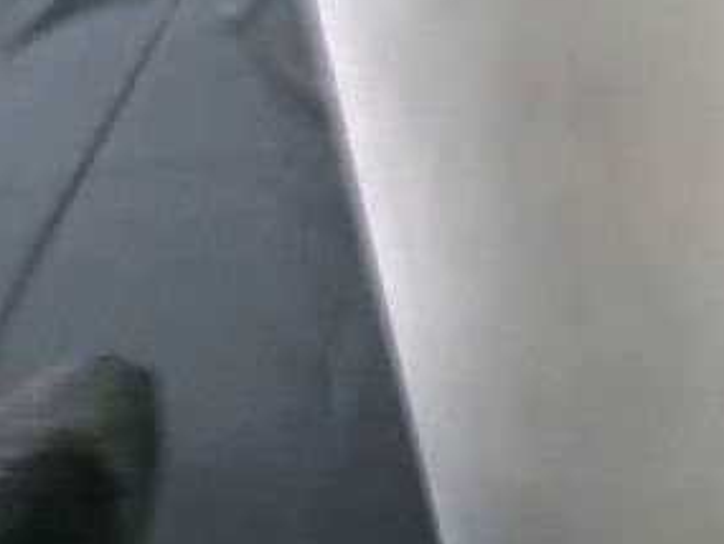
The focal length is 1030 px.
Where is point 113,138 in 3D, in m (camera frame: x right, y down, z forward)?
(-0.107, -0.057, 0.447)

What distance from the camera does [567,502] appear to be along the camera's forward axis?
0.074 m

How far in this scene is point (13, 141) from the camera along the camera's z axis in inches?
18.15

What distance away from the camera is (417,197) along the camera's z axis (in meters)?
0.063

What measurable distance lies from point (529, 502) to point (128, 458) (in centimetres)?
3.6

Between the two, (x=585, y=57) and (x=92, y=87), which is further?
(x=92, y=87)

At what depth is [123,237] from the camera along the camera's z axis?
0.388 m

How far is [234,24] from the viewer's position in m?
0.522

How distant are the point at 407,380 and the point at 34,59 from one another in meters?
0.492

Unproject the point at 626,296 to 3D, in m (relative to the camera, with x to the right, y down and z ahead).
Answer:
(0.016, 0.001, 0.062)

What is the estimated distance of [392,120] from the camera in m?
0.061

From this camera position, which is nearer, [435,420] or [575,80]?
[575,80]

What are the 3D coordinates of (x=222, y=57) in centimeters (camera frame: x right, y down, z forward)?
(-6.7, -10.2, 49.3)

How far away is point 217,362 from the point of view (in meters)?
0.326

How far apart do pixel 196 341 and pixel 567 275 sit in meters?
0.282

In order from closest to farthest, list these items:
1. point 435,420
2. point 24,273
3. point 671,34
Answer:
point 671,34 < point 435,420 < point 24,273

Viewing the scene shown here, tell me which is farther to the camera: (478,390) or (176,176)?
(176,176)

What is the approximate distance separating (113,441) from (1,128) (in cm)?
42.0

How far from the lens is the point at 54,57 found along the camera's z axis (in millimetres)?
523

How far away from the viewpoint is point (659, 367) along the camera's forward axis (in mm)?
66

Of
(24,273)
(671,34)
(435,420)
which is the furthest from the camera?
(24,273)

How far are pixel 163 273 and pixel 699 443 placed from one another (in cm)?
31.1

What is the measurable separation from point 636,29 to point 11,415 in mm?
57
